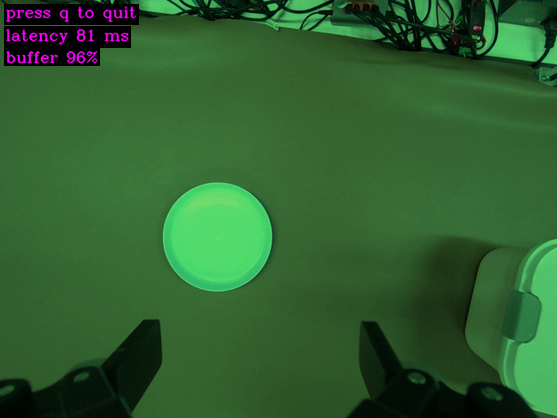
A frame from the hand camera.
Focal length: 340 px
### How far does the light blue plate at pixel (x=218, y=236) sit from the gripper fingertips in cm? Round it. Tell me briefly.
Around 43 centimeters, I'd say.

